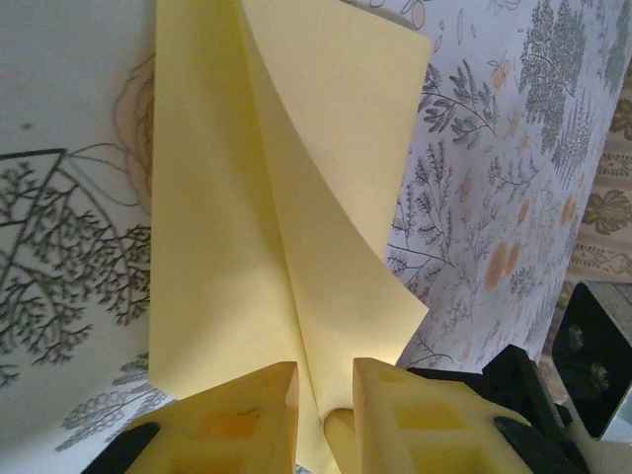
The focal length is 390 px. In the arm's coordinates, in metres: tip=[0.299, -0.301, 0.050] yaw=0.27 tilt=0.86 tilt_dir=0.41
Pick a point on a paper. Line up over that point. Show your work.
Paper: at (283, 122)
Where the gripper would land: (240, 329)
Gap right in the picture ≈ 0.018 m
Gap up in the picture ≈ 0.058 m
Picture right, in the arm's axes = (cos(yaw), sin(yaw)) = (cos(0.27), sin(0.27)) = (0.964, 0.267)
Picture up, in the arm's axes = (-sin(yaw), cos(yaw)) = (-0.267, 0.964)
Move = gap right × picture right + gap up × picture up = 0.018 × (0.964, 0.267) + 0.058 × (-0.267, 0.964) = (0.002, 0.061) m
Goal = tip + move = (0.299, -0.301) + (0.002, 0.061) = (0.301, -0.240) m
Distance to move = √(0.002² + 0.061²) = 0.061 m
Lined up already (within 0.02 m)? 0.061 ≥ 0.02, so no
